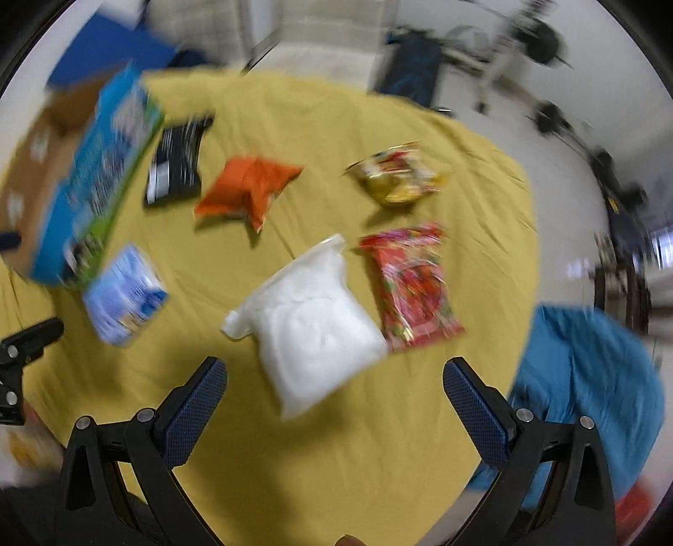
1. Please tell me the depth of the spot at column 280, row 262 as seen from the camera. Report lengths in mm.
244mm
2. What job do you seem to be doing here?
Perhaps packing packets into a box
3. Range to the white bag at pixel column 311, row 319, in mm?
196mm
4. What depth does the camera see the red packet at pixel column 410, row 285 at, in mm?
244mm
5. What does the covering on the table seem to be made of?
It looks like it's made of fabric.
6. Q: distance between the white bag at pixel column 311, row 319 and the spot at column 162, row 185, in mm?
228mm
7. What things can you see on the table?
Several packets, a white bag, a cardboard box
